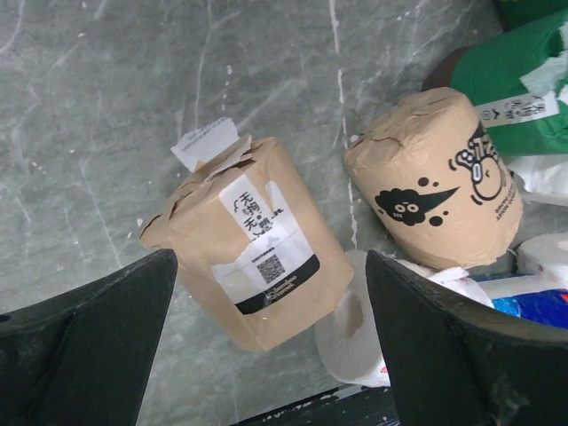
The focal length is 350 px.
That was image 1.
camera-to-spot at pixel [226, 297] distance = 22 centimetres
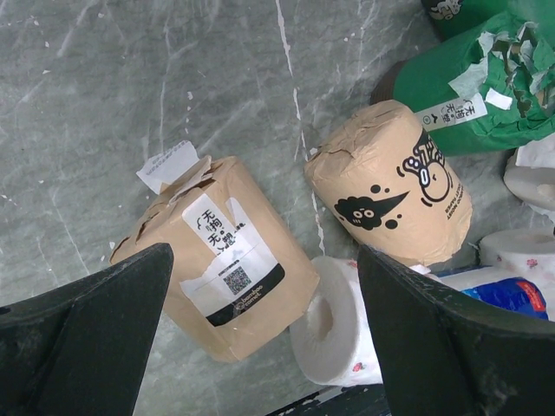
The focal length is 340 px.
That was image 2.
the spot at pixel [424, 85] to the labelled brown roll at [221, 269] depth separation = 7 centimetres
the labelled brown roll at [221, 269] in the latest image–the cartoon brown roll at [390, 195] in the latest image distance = 14 centimetres
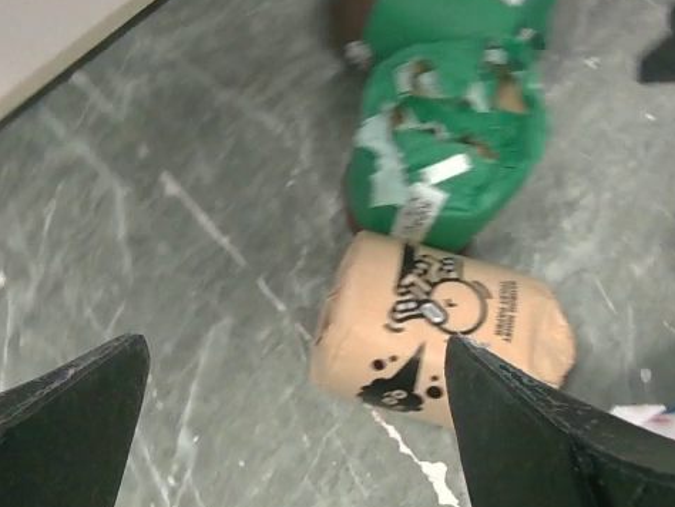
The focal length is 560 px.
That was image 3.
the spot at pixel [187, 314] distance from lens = 40 centimetres
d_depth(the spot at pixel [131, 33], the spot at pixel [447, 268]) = 13 centimetres
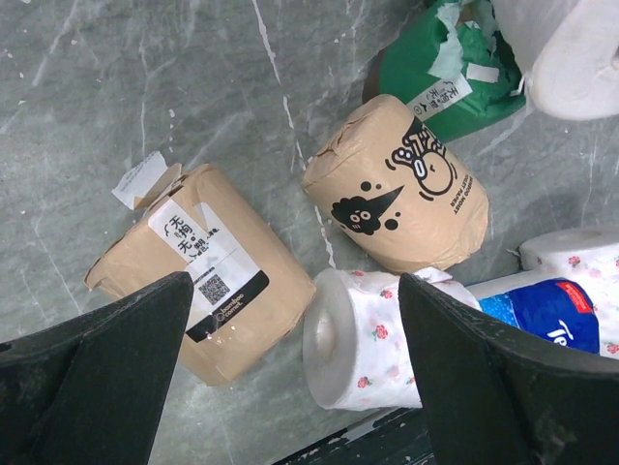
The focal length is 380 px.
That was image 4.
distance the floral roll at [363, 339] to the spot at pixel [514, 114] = 34 centimetres
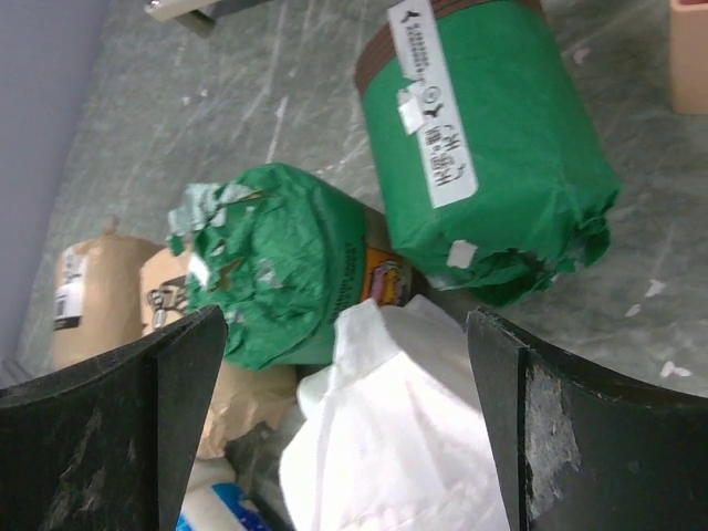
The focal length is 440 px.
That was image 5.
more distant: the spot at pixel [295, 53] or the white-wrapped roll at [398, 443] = The spot at pixel [295, 53]
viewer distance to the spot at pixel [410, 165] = 20 centimetres
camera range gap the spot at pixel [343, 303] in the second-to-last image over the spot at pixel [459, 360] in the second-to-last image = 17 centimetres
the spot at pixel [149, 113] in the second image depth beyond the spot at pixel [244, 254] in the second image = 6 centimetres
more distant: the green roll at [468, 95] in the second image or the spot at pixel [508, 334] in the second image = The green roll at [468, 95] in the second image
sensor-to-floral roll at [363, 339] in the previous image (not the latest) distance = 25 centimetres
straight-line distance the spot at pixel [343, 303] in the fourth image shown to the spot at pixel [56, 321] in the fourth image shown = 22 centimetres
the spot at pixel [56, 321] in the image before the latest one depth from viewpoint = 29 centimetres
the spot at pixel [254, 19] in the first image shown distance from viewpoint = 28 centimetres
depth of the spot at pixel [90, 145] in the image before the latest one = 30 centimetres
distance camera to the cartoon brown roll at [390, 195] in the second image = 27 centimetres
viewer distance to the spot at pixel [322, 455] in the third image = 38 centimetres
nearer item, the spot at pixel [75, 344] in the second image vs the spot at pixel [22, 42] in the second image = The spot at pixel [75, 344] in the second image
